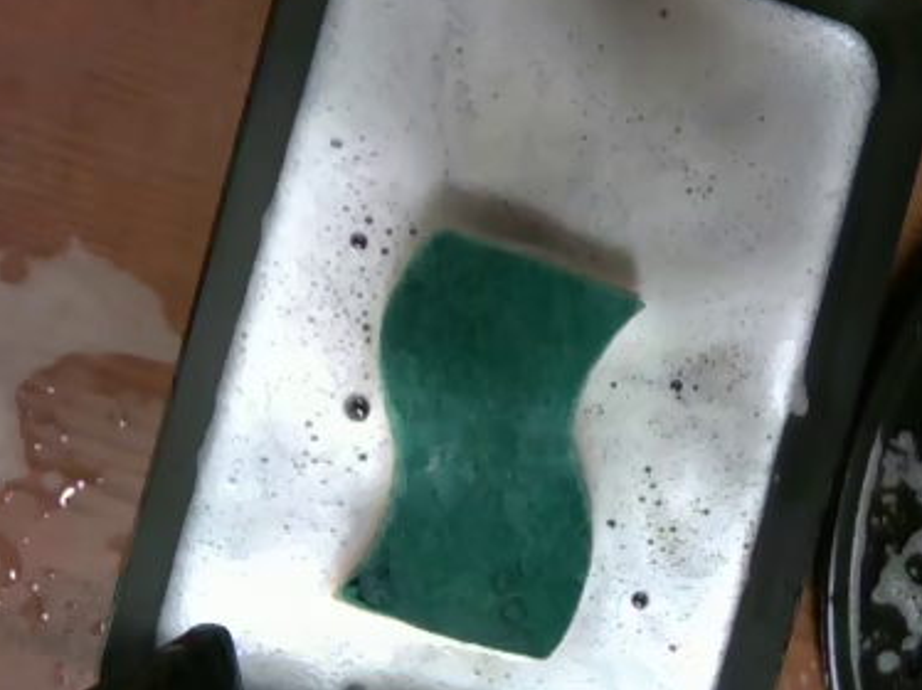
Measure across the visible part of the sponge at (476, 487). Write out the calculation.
Physical size ≈ 11.3 cm
Opposite edges: (448, 635), (522, 255)
Size in pixels = √((522 - 448)² + (635 - 255)²) = 387 px
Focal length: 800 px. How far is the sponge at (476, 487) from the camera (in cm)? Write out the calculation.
Depth = focal length × physical size / size in pixels = 800 × 11.3 / 387 = 23.4 cm
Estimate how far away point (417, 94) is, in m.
0.242
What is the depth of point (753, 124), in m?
0.258
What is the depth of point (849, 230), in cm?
26.3
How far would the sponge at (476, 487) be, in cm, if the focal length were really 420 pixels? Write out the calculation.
Depth = focal length × physical size / size in pixels = 420 × 11.3 / 387 = 12.3 cm
